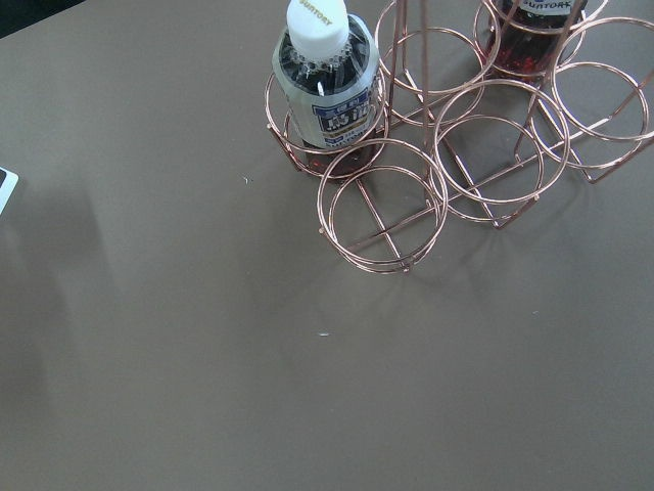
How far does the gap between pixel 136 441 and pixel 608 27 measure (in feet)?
1.870

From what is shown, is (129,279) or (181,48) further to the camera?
(181,48)

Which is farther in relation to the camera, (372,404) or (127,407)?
(127,407)

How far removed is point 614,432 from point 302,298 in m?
0.277

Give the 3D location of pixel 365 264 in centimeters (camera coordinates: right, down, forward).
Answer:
(3.4, 1.5, 42.8)

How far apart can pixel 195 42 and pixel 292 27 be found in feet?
0.974

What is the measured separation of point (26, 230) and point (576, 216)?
0.524 metres

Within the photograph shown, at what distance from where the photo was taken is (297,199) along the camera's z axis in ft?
1.460

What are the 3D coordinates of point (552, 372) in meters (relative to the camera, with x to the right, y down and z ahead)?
(0.185, 0.103, 0.392)

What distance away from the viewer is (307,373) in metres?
0.420

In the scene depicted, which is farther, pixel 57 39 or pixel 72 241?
pixel 57 39

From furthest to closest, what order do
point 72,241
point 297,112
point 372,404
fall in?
1. point 72,241
2. point 372,404
3. point 297,112

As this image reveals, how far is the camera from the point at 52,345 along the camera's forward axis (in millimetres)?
458

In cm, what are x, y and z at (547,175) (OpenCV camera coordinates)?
(19.2, -6.4, 41.6)

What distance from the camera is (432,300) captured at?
41.4 cm

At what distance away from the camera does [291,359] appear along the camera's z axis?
424mm

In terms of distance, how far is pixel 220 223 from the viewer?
1.483 ft

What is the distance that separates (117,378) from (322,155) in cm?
28.4

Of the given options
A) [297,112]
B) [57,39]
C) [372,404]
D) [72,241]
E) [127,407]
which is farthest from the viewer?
[57,39]

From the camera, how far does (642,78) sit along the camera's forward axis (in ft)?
1.365

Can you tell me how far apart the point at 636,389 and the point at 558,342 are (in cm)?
6.8

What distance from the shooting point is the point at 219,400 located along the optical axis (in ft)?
1.401

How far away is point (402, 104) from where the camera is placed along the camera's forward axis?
1.465 feet
